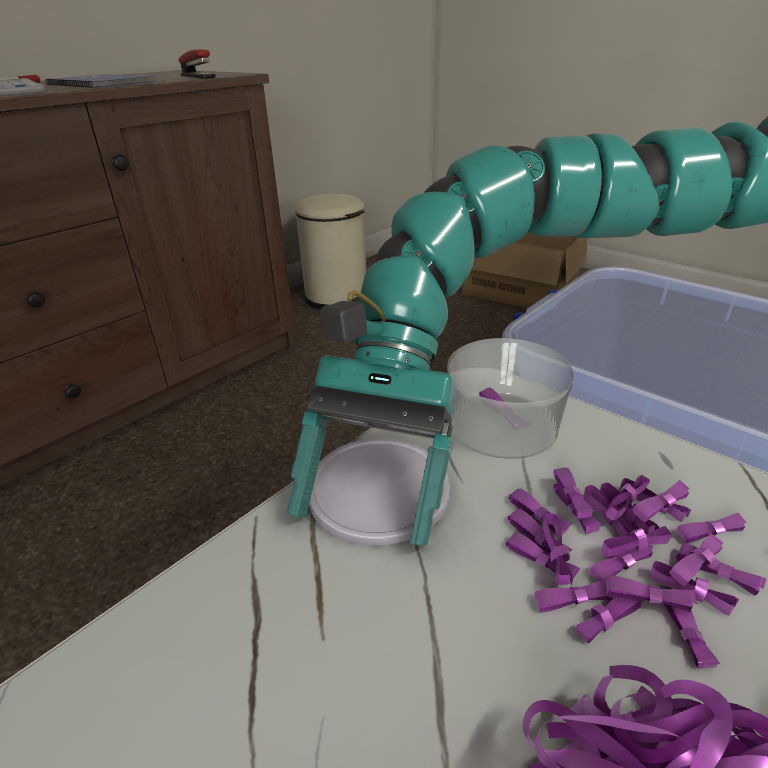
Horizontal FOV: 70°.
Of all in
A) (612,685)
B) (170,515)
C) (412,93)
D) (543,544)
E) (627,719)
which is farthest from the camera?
(412,93)

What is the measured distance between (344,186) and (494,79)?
0.769 meters

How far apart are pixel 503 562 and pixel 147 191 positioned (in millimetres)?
1242

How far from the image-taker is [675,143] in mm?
475

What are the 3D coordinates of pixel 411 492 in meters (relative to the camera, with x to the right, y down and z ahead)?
(0.024, 0.093, 0.469)

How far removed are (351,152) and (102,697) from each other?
7.319 ft

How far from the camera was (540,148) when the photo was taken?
1.609 ft

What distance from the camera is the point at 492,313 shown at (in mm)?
2007

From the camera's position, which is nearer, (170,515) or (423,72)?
(170,515)

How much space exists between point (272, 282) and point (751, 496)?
142.8 centimetres

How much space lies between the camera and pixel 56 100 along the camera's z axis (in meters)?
1.078

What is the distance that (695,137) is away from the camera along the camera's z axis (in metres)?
0.479

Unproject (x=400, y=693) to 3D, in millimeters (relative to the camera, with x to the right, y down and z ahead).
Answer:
(10, 190, 335)

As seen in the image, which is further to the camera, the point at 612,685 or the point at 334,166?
the point at 334,166

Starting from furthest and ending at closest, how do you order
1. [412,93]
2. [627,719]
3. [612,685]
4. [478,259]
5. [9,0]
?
[412,93] → [478,259] → [9,0] → [612,685] → [627,719]

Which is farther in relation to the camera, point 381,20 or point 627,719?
point 381,20

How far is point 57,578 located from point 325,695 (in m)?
0.976

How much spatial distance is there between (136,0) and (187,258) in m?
0.736

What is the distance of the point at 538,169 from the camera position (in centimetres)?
46.8

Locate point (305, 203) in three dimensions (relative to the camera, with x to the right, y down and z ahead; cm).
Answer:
(-27.7, -63.6, 192.5)

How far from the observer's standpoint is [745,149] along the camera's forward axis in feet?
1.616

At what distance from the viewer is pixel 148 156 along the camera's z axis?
4.152 ft

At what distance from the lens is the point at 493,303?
2.079 metres
